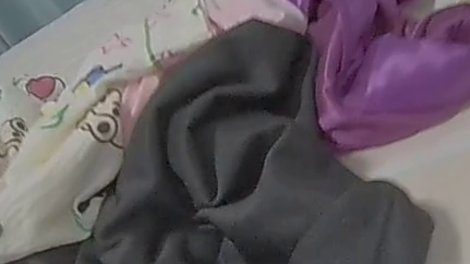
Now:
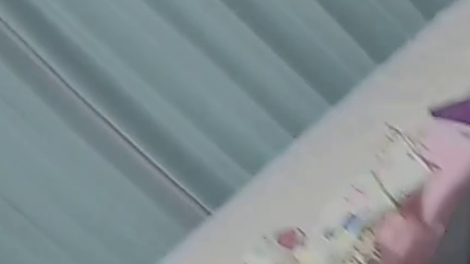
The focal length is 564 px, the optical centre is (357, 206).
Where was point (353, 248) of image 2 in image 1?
[90, 108]
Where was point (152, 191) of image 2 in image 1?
out of view
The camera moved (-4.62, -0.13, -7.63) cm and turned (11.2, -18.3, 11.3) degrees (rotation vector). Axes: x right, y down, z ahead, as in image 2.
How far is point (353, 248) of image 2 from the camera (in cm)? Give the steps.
Same point in image 1: (90, 108)
Lens distortion: too large to triangulate
Estimated depth ≈ 41.5 cm
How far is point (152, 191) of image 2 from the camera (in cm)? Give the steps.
Same point in image 1: out of view, so can't triangulate
Estimated depth ≈ 195.2 cm
